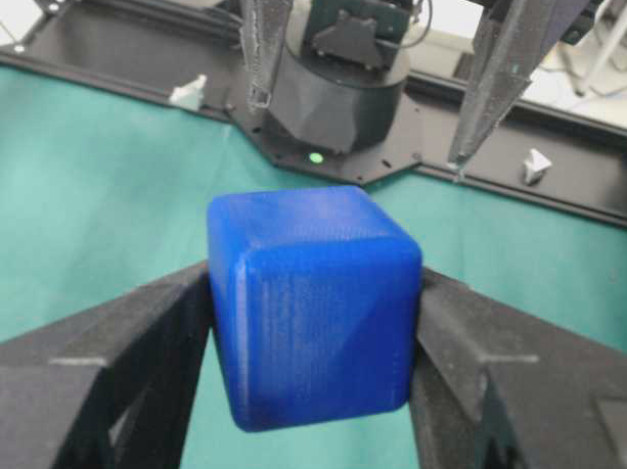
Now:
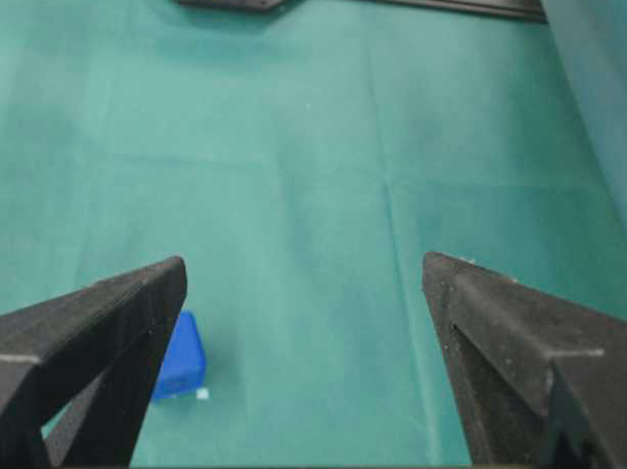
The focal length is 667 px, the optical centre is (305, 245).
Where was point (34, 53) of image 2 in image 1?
[117, 199]
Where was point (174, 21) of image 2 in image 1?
[265, 183]
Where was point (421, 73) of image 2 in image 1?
[517, 274]
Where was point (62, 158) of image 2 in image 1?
hidden
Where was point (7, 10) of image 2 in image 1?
[100, 149]
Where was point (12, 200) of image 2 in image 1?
hidden
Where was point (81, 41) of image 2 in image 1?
[167, 192]
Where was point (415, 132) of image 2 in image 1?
hidden
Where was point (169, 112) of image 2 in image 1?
hidden
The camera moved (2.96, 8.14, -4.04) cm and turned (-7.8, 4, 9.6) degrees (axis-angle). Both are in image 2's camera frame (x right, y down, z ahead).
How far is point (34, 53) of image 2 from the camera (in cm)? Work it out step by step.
In image 1: (117, 199)
Lens distortion: small
Corrected for the turn = (117, 199) rotated by (7.8, -4, -9.6) degrees = (49, 142)
Parallax in y = 142 - 53 = 89 px
Pixels from centre = 142 - 245 = -103 px
Depth = (focal length × move down - pixels from centre × move ahead) / parallax = (667 × 8.14 - (-103) × (-4.04)) / 89 = (5429.38 - 416.12) / 89 = 5013.26 / 89 = 56.3 cm
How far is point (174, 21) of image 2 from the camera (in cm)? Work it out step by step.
In image 1: (265, 183)
Lens distortion: small
Corrected for the turn = (265, 183) rotated by (7.8, -4, -9.6) degrees = (199, 101)
Parallax in y = 101 - 21 = 80 px
Pixels from centre = 101 - 245 = -144 px
Depth = (focal length × move down - pixels from centre × move ahead) / parallax = (667 × 8.14 - (-144) × (-4.04)) / 80 = (5429.38 - 581.76) / 80 = 4847.62 / 80 = 60.6 cm
